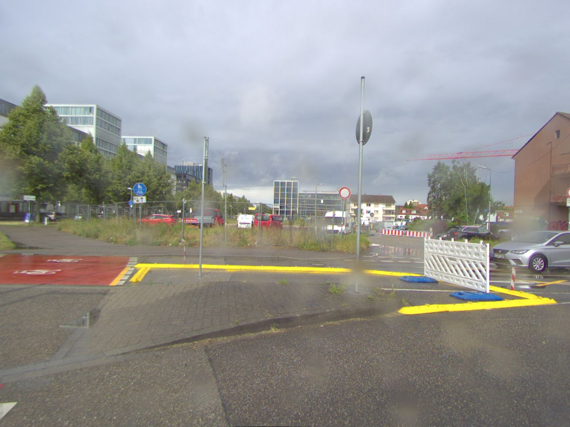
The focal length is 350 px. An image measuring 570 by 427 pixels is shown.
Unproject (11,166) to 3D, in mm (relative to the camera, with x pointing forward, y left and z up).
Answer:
(36222, 29168, 4803)

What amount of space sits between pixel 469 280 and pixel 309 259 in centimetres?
951

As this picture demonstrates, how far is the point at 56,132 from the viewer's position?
37.5 metres

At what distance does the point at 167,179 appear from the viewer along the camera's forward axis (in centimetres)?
6940

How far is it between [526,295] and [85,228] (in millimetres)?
20233

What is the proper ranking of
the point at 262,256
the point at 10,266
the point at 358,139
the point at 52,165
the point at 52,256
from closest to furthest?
the point at 358,139 < the point at 10,266 < the point at 52,256 < the point at 262,256 < the point at 52,165

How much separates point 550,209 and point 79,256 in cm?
4384

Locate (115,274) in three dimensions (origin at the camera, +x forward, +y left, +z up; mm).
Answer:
(7619, 3758, -1306)

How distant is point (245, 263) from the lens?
9955mm

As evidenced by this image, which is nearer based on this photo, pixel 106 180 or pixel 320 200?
pixel 320 200

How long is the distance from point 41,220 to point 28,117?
10995 millimetres

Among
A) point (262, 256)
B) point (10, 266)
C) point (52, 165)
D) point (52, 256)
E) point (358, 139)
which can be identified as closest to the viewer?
point (358, 139)

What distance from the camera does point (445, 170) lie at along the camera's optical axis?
6448 centimetres

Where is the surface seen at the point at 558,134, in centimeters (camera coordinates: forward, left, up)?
(3751, -2825, 786)

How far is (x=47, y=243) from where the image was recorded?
14371 millimetres

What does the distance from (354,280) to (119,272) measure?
5288 millimetres

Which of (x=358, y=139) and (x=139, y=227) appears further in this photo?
(x=139, y=227)

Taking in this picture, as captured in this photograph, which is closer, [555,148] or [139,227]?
[139,227]

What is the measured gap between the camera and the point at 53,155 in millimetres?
37306

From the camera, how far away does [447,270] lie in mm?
8382

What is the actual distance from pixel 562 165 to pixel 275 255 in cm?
3641

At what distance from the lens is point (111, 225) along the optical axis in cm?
1828

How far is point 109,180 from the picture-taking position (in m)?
49.6
